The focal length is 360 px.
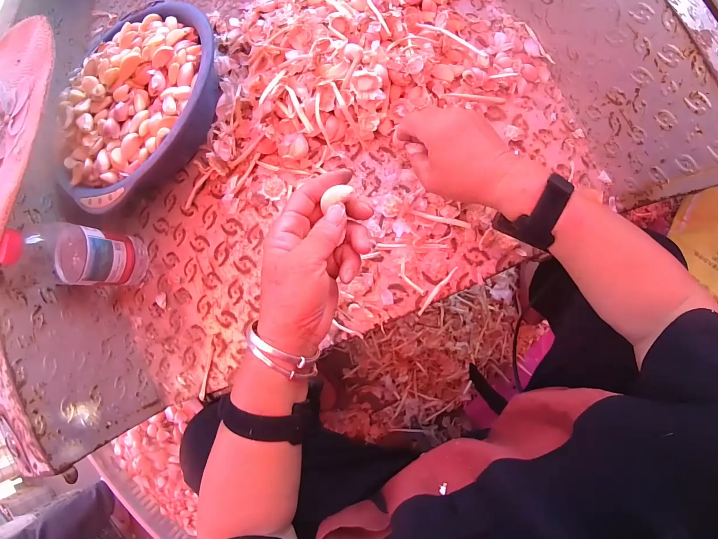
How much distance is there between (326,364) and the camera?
2.439 feet

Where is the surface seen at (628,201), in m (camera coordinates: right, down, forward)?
(0.320, -0.081, 0.330)

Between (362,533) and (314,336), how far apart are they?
188 millimetres

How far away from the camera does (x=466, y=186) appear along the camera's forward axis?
277 mm

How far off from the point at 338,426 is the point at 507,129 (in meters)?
0.658

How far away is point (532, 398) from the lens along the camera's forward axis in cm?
27.7

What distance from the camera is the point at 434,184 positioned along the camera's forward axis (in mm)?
295

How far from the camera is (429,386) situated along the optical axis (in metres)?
0.703

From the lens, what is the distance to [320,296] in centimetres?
24.8

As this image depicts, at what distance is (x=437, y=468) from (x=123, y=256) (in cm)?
40.9

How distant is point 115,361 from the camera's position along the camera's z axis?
0.364 meters

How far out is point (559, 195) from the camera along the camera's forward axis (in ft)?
0.790

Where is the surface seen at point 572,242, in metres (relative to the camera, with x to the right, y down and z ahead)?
(0.167, -0.021, 0.243)

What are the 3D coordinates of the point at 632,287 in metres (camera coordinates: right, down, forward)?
(0.220, 0.016, 0.226)

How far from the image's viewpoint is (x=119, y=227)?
41.8 cm

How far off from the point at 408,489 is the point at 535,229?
25.4 cm

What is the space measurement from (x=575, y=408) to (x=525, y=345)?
1.663 ft

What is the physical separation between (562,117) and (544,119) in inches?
1.19
